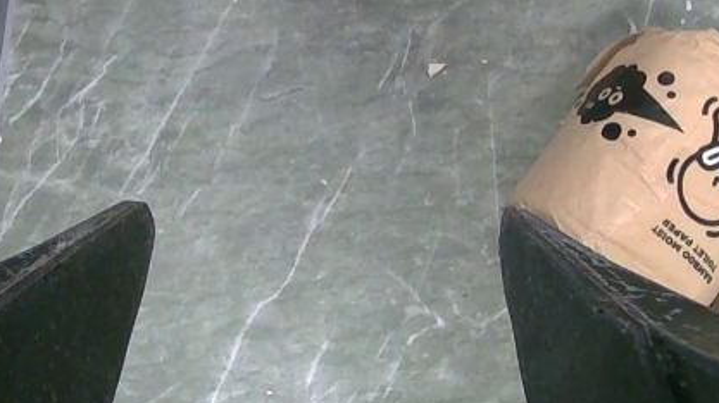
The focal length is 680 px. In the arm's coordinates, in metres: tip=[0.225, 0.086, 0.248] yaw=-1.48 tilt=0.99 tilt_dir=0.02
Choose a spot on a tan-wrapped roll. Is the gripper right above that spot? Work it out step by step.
Tan-wrapped roll: pixel (675, 154)
Spot straight below the gripper: (318, 220)
Gap right in the picture ~ 0.159 m
Gap up in the picture ~ 0.030 m
Picture right, in the arm's axes = (cos(yaw), sin(yaw)) = (cos(-1.48), sin(-1.48)) = (0.091, -0.996)
Picture up, in the arm's axes = (-sin(yaw), cos(yaw)) = (0.996, 0.091)
Move = gap right * picture right + gap up * picture up = 0.159 * (0.091, -0.996) + 0.030 * (0.996, 0.091) = (0.044, -0.156) m
Target = tip + move = (0.225, 0.086) + (0.044, -0.156) = (0.269, -0.070) m
Length of the move = sqrt(0.044**2 + (-0.156)**2) = 0.162 m
Lined up (within 0.02 m)? 0.162 >= 0.02, so no
